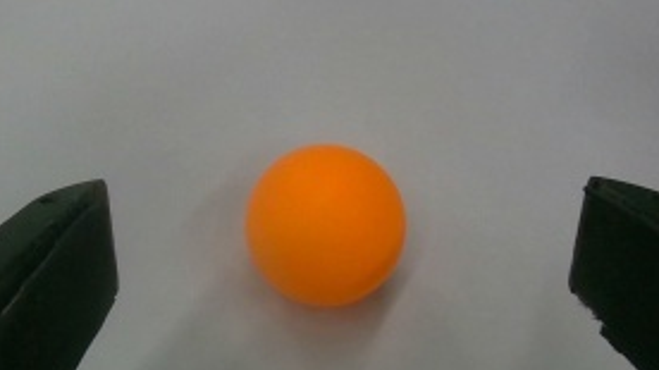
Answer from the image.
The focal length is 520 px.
Query: What is the distance between the camera and the orange ball?
Result: The z-distance from the camera to the orange ball is 11.4cm.
Query: How far should the jaws open to grab the orange ball?
Result: The orange ball has a width of 3.7cm.
